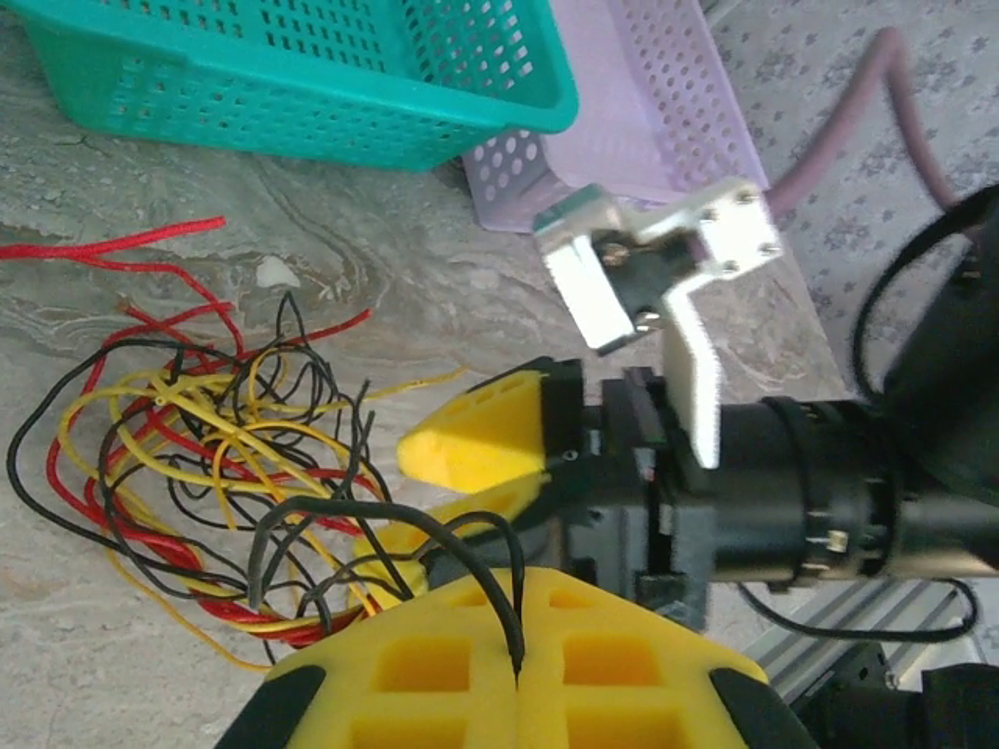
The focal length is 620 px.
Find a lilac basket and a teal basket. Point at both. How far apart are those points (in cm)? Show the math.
Lilac basket: at (661, 131), depth ≈ 56.3 cm
Teal basket: at (400, 85), depth ≈ 25.7 cm
Gap across the image ≈ 21.3 cm
Depth gap = 56.3 − 25.7 = 30.6 cm
Straight-line distance = √(gap across the image² + depth gap²) = √(21.3² + 30.6²) = 37.3 cm
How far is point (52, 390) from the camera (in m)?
0.238
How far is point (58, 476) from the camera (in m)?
0.233
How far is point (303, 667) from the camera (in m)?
0.064
